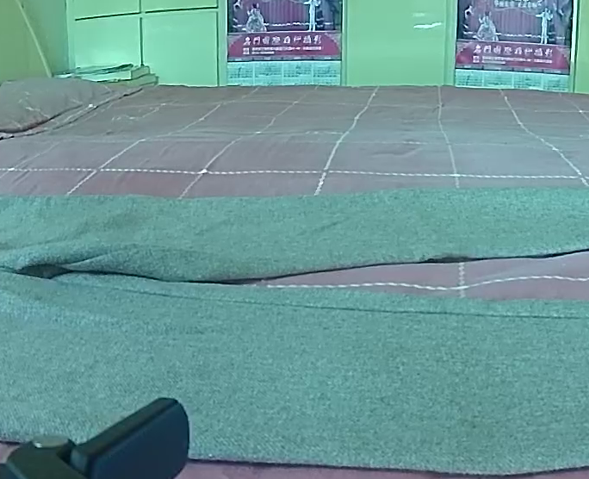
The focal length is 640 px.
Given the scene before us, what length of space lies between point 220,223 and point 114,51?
6.101 feet

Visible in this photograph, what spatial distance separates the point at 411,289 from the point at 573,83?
1.877 metres

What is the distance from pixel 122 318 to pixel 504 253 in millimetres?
319

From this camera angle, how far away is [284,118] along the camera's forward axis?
1203 mm

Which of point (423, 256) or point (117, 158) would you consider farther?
point (117, 158)

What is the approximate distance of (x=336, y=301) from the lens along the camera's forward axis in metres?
0.453

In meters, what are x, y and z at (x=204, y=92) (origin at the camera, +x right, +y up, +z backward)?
(-0.236, 0.370, -1.612)

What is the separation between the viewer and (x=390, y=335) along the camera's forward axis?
1.313ft

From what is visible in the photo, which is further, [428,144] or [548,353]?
[428,144]

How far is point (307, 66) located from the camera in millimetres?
2178

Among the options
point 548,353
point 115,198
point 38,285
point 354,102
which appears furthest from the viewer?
point 354,102

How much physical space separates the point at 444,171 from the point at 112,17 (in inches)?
71.59

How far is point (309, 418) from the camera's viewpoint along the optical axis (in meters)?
0.320

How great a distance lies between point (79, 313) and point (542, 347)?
0.320 metres

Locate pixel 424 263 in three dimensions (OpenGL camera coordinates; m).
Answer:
(0.108, -0.020, -0.530)

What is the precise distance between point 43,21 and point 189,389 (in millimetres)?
2068

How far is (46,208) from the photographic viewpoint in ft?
2.296

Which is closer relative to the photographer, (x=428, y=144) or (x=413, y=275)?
(x=413, y=275)

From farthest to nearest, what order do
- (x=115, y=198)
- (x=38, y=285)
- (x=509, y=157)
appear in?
(x=509, y=157) > (x=115, y=198) > (x=38, y=285)

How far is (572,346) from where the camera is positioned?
1.191ft

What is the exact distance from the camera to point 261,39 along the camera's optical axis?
7.113 feet

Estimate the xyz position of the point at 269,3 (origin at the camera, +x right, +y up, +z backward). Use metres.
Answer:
(-0.105, 0.801, -2.118)

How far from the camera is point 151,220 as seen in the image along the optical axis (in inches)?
25.86
